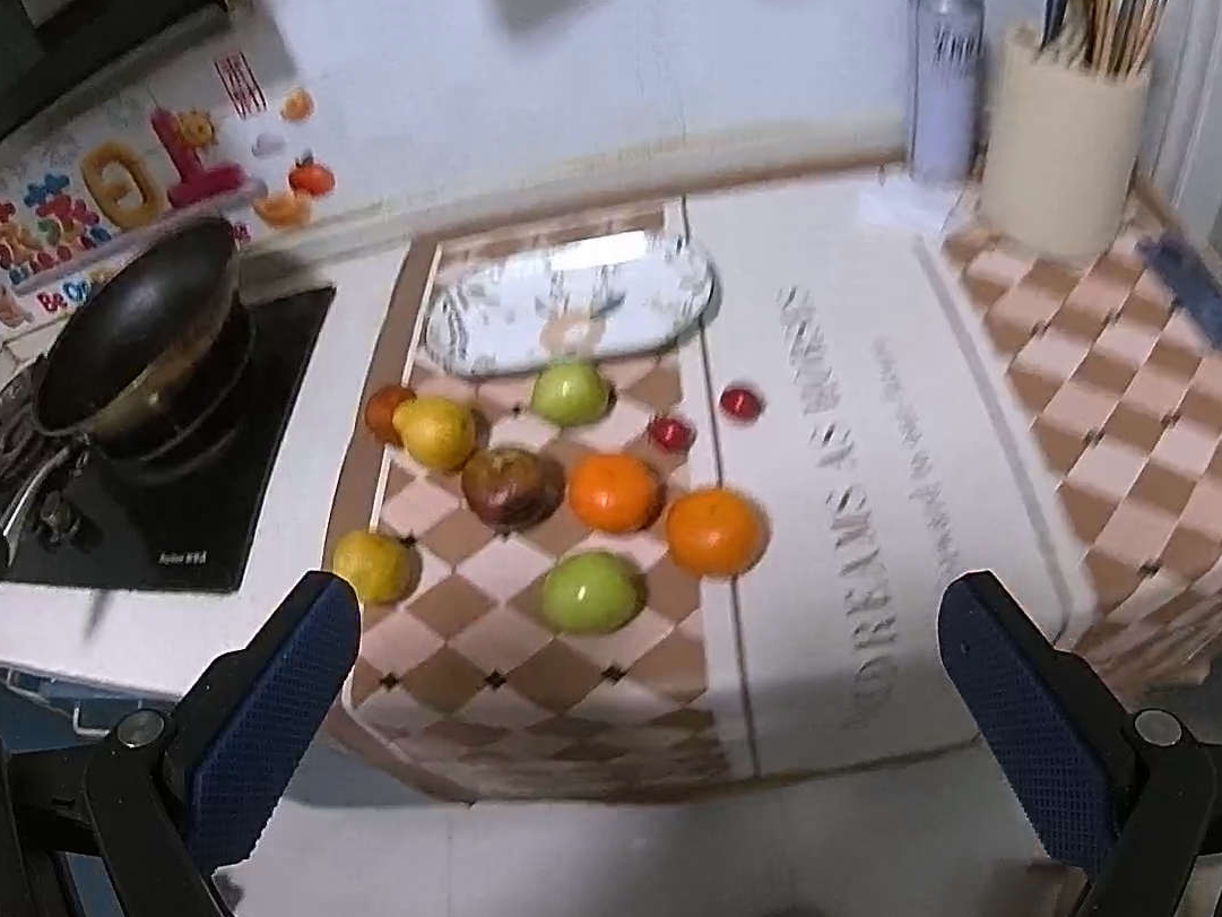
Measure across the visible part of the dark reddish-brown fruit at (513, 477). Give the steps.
True size ≈ 6.2 cm
Edge pixels: (513, 447), (513, 531)
Apparent size = 531 − 447 = 84 px
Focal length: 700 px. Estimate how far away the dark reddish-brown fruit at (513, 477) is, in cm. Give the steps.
Depth = focal length × true size / apparent size = 700 × 6.2 / 84 = 51.7 cm
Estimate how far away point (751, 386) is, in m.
0.54
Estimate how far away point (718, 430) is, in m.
0.55
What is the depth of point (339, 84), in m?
0.66
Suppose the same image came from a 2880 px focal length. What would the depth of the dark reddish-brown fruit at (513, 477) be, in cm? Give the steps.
Depth = focal length × true size / apparent size = 2880 × 6.2 / 84 = 212.6 cm
